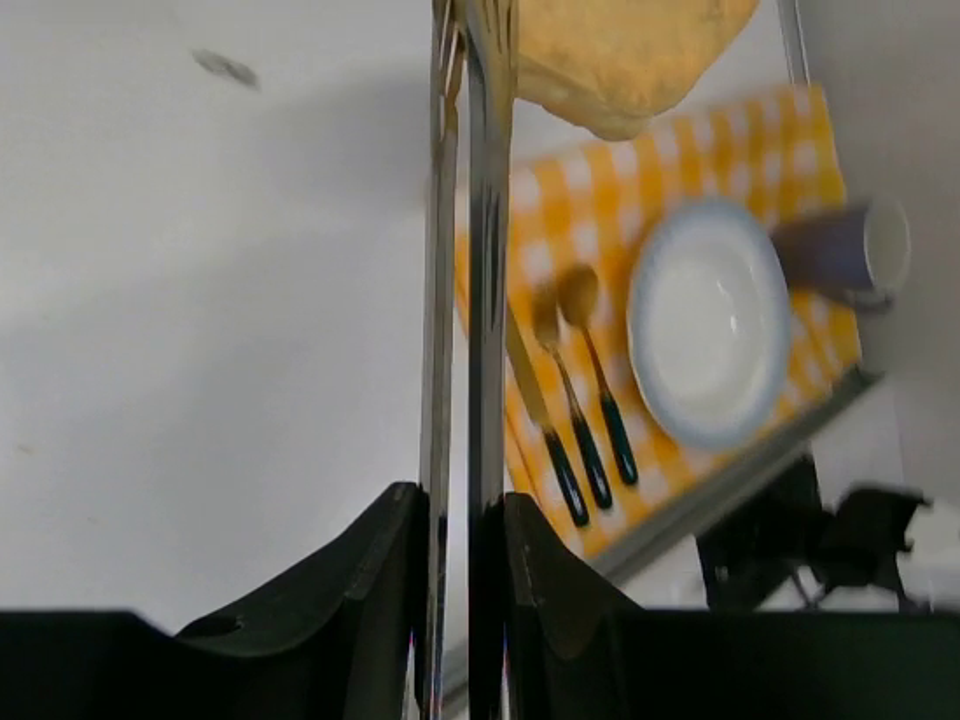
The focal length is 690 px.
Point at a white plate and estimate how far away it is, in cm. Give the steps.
Position in the image: (709, 297)
Edges: (709, 200), (709, 448)
Span in the image = 448 - 200 = 248 px
Actual span ≈ 19.9 cm
Distance from the camera = focal length · actual span / span in the image = 690 · 19.9 / 248 = 55.4 cm
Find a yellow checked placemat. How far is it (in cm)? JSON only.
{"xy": [584, 205], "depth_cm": 50.3}
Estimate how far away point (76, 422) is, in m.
0.34
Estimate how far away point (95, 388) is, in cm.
33.9
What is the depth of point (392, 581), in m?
0.11
